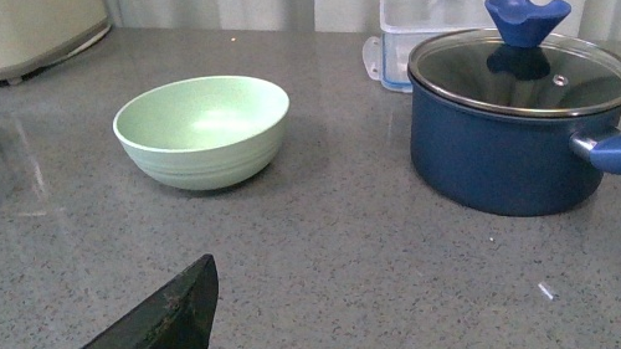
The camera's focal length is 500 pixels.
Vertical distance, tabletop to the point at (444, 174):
2.2cm
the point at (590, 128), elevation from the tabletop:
7.6cm
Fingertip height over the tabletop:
15.8cm
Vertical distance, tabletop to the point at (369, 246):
0.0cm
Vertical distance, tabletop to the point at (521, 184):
3.2cm
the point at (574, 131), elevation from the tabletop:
7.5cm
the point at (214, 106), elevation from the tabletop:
3.3cm
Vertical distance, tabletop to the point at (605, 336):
0.0cm
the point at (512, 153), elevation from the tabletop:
5.8cm
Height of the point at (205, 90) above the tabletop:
4.7cm
